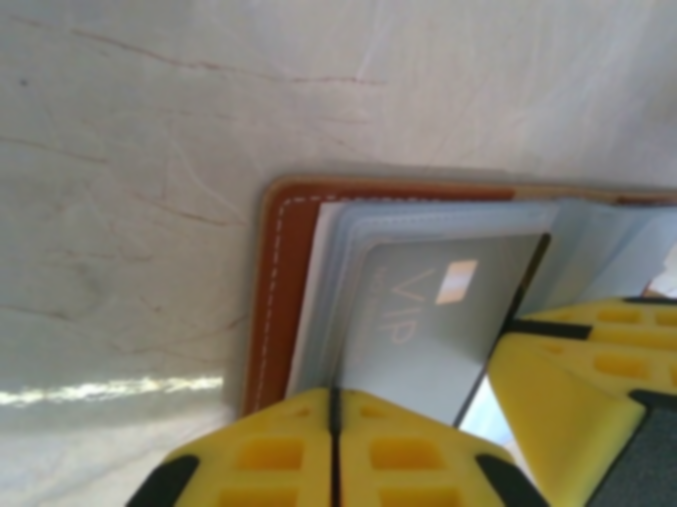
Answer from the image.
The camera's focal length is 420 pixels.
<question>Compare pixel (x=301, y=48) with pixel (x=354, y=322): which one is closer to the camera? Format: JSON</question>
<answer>{"answer": "pixel (x=301, y=48)"}</answer>
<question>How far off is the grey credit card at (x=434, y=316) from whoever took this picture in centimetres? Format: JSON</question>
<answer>{"answer_cm": 9.8}</answer>
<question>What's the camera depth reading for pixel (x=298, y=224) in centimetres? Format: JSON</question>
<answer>{"answer_cm": 7.2}</answer>
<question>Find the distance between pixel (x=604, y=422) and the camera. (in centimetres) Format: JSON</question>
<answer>{"answer_cm": 8.0}</answer>
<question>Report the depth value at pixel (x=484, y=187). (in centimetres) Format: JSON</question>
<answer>{"answer_cm": 9.2}</answer>
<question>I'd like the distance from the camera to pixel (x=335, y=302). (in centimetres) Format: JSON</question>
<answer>{"answer_cm": 8.2}</answer>
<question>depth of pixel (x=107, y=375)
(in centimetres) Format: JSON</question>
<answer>{"answer_cm": 7.5}</answer>
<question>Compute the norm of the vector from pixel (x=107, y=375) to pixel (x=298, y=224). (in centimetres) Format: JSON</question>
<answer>{"answer_cm": 4.5}</answer>
